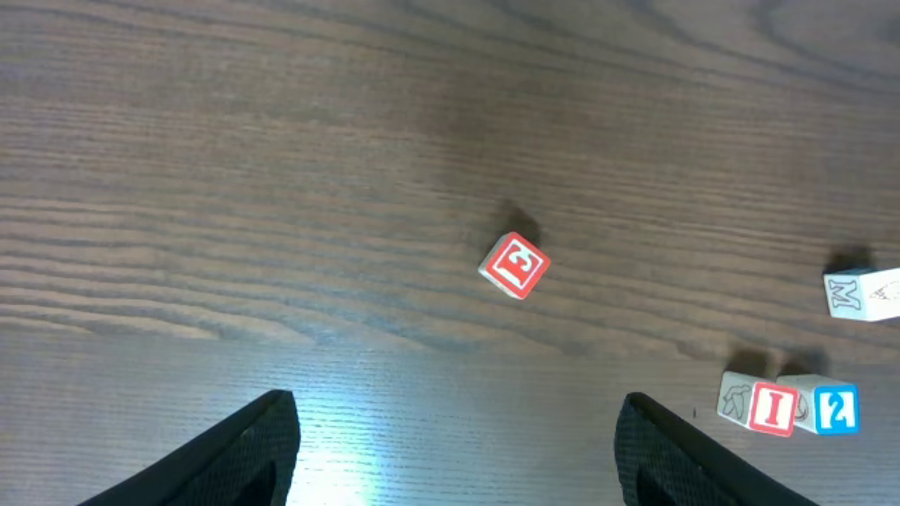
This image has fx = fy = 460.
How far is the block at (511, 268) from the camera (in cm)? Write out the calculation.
Real size ~ 3.3 cm
Edges: (498, 287), (531, 243)
Size in the image = sqrt((531 - 498)**2 + (287 - 243)**2) = 55 px
Depth = focal length * real size / size in the image = 460 * 3.3 / 55 = 27.6 cm
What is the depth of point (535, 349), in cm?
30.1
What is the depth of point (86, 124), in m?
0.28
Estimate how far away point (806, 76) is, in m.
0.33
